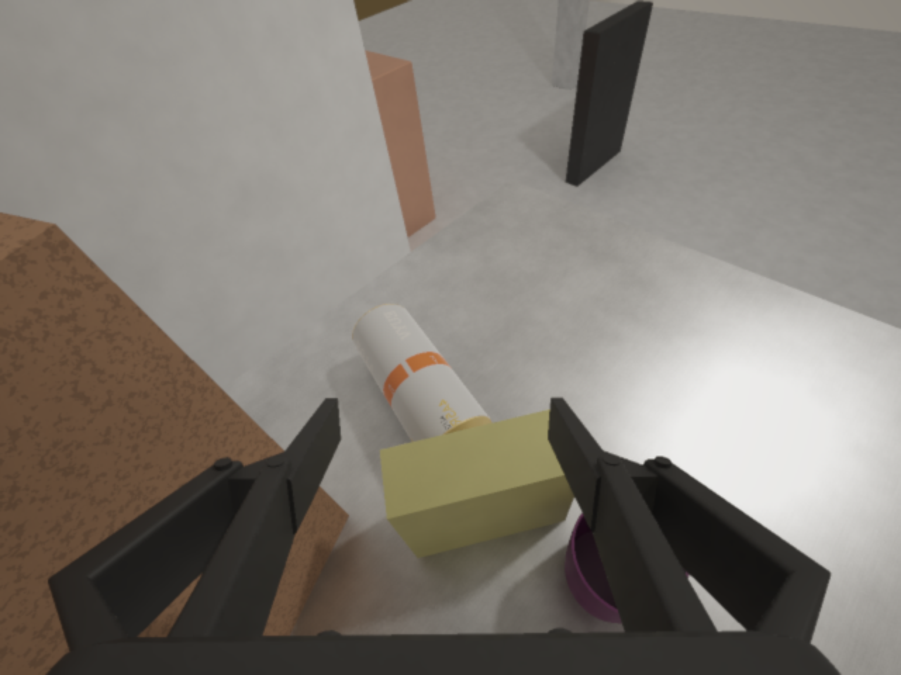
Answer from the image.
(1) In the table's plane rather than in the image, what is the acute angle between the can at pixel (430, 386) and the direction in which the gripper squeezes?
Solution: 59°
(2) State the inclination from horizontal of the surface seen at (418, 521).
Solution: 90°
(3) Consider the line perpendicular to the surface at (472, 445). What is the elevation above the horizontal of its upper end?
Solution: 90°
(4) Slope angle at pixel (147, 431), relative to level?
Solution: 90°
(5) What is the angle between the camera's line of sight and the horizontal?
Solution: 51°
